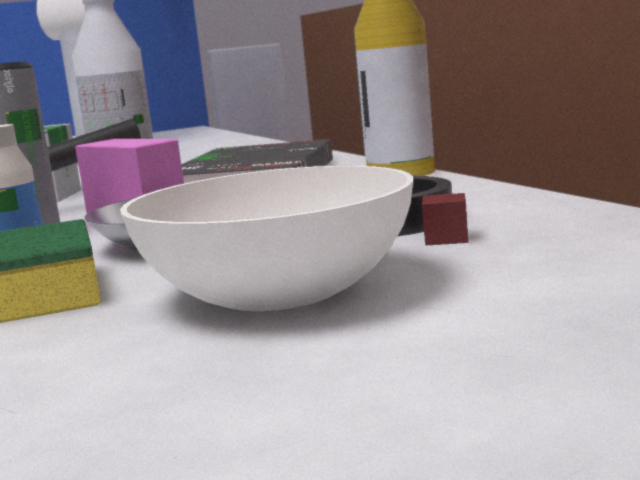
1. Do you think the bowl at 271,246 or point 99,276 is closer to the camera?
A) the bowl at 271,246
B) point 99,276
A
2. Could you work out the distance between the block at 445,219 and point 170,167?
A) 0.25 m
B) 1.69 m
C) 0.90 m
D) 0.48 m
A
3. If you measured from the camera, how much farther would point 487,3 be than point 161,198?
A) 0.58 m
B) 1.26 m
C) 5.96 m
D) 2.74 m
A
